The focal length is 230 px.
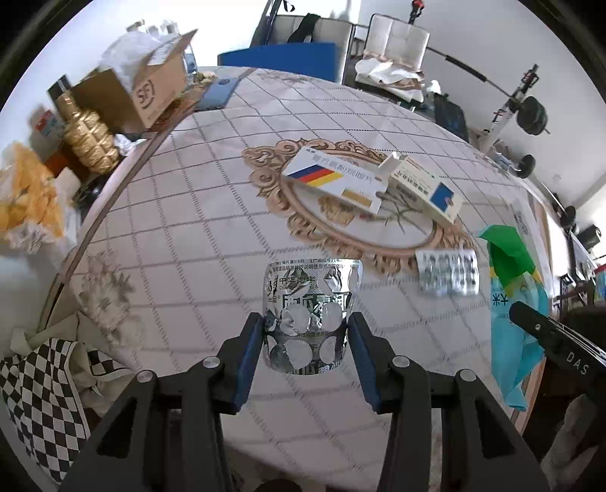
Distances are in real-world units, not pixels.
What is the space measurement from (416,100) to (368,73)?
32.0cm

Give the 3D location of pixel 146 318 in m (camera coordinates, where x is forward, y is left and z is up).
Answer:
(0.245, 0.208, -0.080)

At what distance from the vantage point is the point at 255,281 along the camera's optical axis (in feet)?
0.889

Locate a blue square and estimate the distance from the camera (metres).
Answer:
(441, 196), 0.318 metres

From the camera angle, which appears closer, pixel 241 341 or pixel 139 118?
pixel 241 341

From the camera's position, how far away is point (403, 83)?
1013 millimetres

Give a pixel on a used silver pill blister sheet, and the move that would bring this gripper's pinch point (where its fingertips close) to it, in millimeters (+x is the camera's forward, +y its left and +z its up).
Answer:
(311, 302), offset (-26, -3, 14)

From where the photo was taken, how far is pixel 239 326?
0.822 ft

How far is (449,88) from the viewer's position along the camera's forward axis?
4.598 feet

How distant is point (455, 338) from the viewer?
0.825ft

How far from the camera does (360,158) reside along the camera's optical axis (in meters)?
0.353

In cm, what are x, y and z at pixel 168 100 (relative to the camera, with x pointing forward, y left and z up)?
(35.1, 29.6, 33.9)

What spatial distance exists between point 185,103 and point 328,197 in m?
0.419

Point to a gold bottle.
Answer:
(87, 140)

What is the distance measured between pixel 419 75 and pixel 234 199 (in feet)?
5.091

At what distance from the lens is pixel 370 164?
349 mm

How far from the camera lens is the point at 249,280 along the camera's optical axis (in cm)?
27.2

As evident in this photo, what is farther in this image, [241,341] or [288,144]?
[288,144]

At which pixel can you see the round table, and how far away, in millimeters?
[196, 211], 304 millimeters

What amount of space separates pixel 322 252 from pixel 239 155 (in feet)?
0.701

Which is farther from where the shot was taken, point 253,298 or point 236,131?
point 236,131

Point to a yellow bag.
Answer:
(27, 193)

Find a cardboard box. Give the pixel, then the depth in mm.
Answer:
(143, 91), 263 mm
